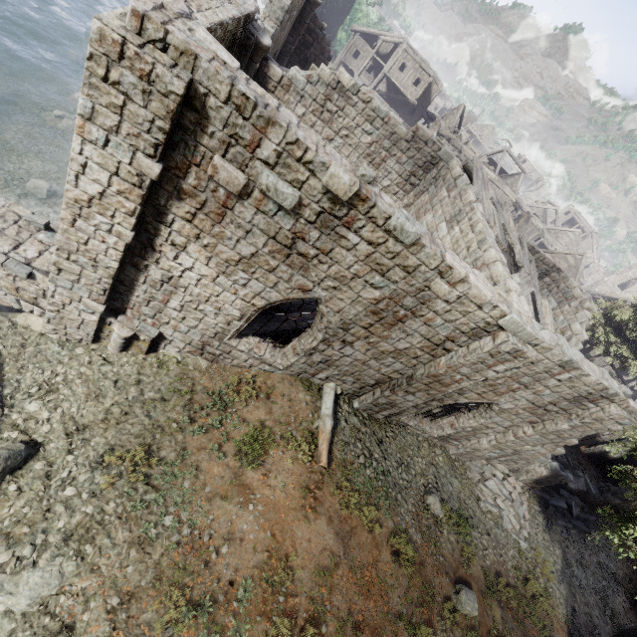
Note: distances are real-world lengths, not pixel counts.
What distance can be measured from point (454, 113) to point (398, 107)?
9467 millimetres

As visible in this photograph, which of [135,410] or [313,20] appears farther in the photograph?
[313,20]

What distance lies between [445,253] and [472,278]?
88 cm

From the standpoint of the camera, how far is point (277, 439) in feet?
29.7

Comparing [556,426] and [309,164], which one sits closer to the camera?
[309,164]

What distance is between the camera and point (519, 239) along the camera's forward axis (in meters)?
15.9

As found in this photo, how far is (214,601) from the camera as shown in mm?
6656

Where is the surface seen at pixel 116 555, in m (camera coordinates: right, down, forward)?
(-4.32, 5.09, 6.83)

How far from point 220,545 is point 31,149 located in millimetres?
18609

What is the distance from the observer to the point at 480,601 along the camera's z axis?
9.65 metres

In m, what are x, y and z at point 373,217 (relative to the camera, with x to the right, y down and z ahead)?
(1.08, -1.98, 6.23)

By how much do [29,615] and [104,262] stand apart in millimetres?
7041

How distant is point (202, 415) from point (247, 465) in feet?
6.44

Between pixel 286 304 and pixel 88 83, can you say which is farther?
pixel 286 304

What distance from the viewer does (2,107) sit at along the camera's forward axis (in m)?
15.4

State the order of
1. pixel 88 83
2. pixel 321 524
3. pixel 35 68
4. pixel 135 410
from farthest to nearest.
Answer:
1. pixel 35 68
2. pixel 135 410
3. pixel 321 524
4. pixel 88 83

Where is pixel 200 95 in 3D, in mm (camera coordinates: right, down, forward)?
(-1865, -3532, 5035)

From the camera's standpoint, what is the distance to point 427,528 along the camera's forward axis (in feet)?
33.1

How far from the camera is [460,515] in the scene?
460 inches

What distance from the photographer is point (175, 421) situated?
352 inches

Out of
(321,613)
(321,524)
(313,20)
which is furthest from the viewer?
(313,20)

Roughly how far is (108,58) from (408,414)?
1238cm

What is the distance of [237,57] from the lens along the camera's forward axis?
8.26 m
